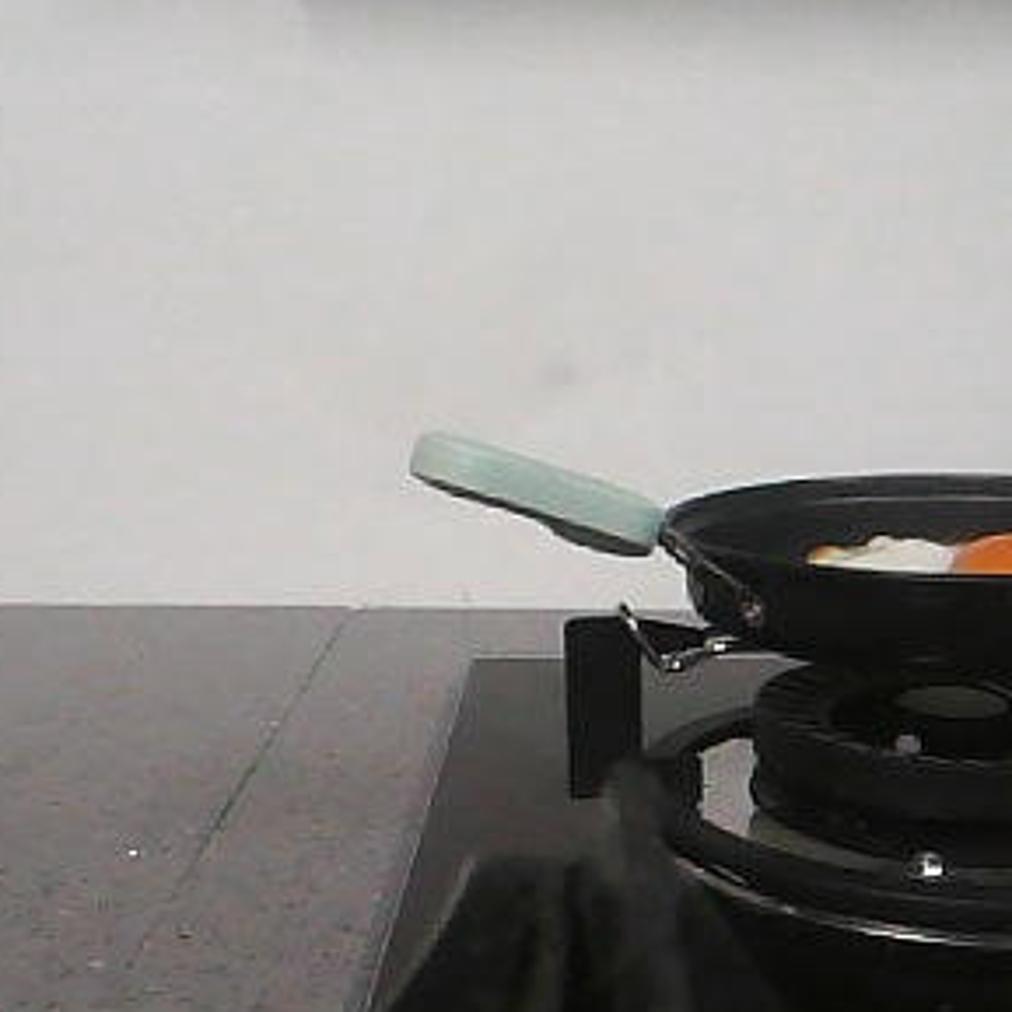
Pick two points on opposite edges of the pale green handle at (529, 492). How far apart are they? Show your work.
Real size ≈ 6.2 cm
Edges: (415, 454), (661, 536)
Apparent size = sqrt((661 - 415)^2 + (536 - 454)^2) = 259 px
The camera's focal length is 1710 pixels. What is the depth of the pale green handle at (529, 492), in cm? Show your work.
Distance = focal length * real size / apparent size = 1710 * 6.2 / 259 = 40.9 cm
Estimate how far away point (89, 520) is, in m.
0.751
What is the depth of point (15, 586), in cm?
75.9
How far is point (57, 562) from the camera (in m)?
0.756
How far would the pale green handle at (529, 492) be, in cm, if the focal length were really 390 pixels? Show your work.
Distance = focal length * real size / apparent size = 390 * 6.2 / 259 = 9.3 cm
